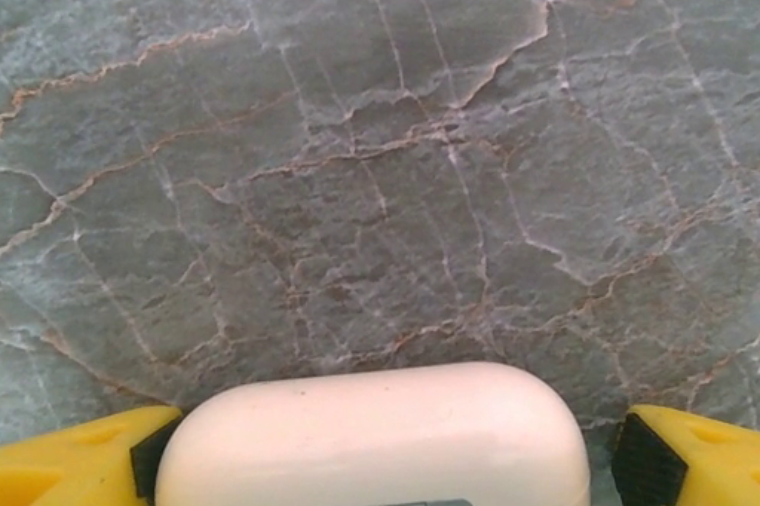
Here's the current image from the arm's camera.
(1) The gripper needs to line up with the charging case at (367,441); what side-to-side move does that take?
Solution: Left 0.5 centimeters
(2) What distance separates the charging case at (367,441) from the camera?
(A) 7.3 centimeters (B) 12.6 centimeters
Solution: A
